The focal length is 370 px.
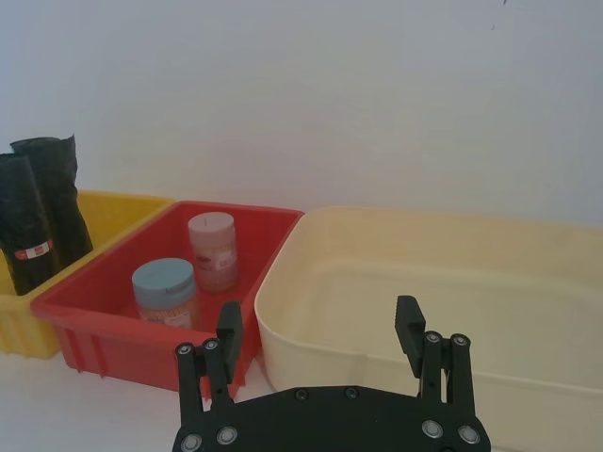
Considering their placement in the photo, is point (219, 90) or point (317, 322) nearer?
point (317, 322)

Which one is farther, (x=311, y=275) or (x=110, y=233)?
(x=110, y=233)

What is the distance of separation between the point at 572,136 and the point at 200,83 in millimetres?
429

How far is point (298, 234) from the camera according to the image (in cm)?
39.3

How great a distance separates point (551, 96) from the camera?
0.370 m

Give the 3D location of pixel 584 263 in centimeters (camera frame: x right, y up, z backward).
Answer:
(28.7, -3.7, -36.8)

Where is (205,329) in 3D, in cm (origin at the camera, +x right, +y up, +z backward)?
(-9.2, -10.3, -37.0)

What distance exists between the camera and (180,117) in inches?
19.80

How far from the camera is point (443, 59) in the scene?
0.383 meters

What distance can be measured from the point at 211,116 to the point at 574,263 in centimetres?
44.9

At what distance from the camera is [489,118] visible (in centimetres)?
39.6

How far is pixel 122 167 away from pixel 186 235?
0.595 ft

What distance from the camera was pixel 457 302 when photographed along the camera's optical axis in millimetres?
373

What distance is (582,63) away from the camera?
0.351 meters

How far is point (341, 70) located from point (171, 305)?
307 mm

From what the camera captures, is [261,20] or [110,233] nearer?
[261,20]

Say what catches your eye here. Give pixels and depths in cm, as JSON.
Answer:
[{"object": "cream plastic tub", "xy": [376, 273], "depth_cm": 41.9}]

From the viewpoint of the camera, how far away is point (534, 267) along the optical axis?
1.265 ft
